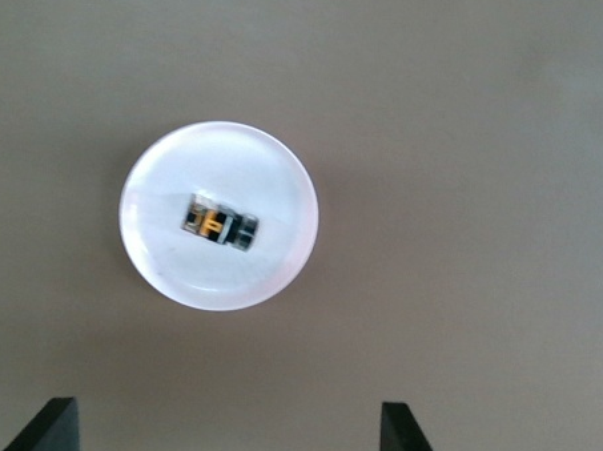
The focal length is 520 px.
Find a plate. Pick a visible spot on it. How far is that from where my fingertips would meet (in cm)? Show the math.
Where the fingertips would meet: pixel (234, 414), depth ≈ 16.4 cm
Plate: pixel (218, 204), depth ≈ 49.8 cm
Forward = object depth − fingertip depth = 49.8 − 16.4 = 33.4 cm
Right of the fingertips ≈ -3.7 cm
Down from the fingertips ≈ -8.2 cm
Distance = √(forward² + right² + down²) = √(33.4² + (-3.7)² + (-8.2)²) = 34.6 cm
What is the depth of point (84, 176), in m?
0.481
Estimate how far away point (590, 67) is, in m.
0.506
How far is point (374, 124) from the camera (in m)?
0.498
